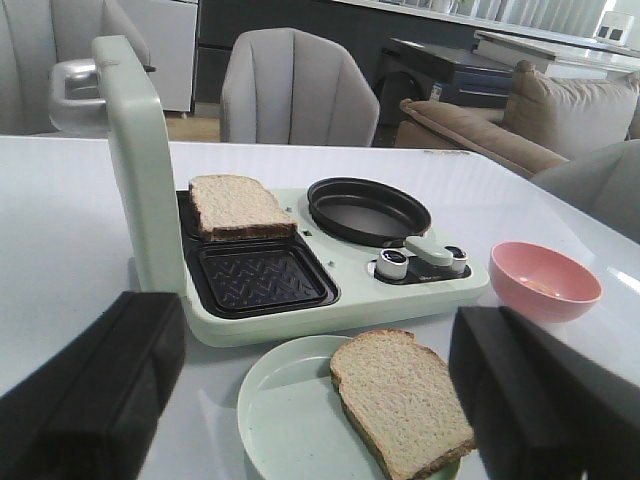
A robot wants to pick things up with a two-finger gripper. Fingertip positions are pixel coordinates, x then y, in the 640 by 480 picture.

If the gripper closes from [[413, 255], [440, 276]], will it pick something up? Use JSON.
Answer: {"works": false, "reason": "too_narrow"}

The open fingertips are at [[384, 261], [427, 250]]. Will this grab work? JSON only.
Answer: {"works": true}

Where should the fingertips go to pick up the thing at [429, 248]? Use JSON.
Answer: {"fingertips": [[405, 268], [441, 267]]}

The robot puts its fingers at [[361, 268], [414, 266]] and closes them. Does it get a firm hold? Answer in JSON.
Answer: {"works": false, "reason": "blocked"}

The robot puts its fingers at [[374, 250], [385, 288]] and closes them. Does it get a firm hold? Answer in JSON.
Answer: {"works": true}

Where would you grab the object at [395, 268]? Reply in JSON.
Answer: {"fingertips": [[373, 254], [401, 286]]}

